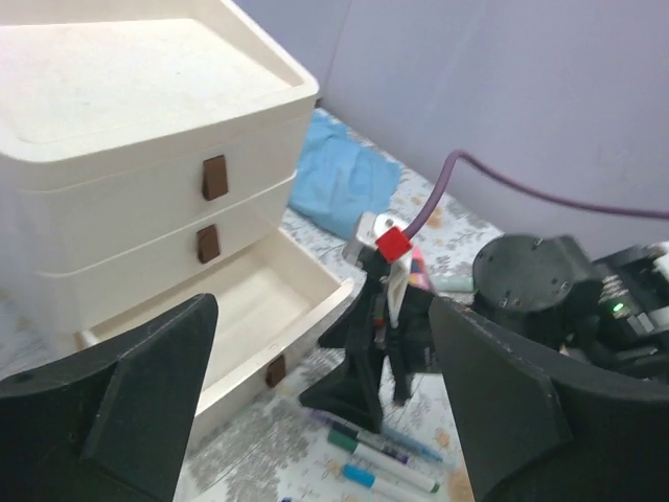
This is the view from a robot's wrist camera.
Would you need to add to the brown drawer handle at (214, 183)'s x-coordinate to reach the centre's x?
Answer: yes
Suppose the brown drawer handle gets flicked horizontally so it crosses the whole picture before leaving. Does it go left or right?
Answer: right
